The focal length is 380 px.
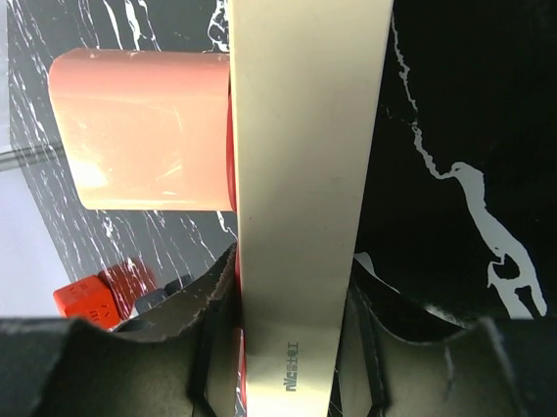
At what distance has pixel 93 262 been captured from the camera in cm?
55.5

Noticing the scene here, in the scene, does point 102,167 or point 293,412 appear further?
point 293,412

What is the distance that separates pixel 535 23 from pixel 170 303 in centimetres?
10.2

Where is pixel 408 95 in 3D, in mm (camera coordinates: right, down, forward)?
(37, -32, 106)

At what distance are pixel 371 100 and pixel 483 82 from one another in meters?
0.04

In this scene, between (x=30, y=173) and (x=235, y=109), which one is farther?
(x=30, y=173)

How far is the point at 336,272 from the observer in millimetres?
98

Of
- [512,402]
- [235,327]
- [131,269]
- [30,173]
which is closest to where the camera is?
[512,402]

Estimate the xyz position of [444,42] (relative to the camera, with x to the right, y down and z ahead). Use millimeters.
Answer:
(42, -42, 94)

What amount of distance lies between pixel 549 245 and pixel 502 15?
0.182ft

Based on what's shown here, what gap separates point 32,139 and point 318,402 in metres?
0.62

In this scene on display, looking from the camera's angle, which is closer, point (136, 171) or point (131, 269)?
point (136, 171)

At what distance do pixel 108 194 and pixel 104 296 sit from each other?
47.3 cm

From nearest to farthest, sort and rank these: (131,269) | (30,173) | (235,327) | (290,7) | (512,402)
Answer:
(512,402)
(290,7)
(235,327)
(131,269)
(30,173)

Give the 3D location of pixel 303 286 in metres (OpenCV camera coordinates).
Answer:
(0.007, 0.020, 0.101)

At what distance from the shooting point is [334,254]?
9.4cm

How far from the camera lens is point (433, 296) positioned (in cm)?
12.3

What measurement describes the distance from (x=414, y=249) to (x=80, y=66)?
0.358 feet

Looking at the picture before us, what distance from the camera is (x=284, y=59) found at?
71 millimetres

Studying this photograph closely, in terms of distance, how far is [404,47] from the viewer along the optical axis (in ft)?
0.34

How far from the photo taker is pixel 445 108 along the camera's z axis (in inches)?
3.90

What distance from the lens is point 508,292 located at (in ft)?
0.34

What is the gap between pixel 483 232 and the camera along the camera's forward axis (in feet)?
0.34
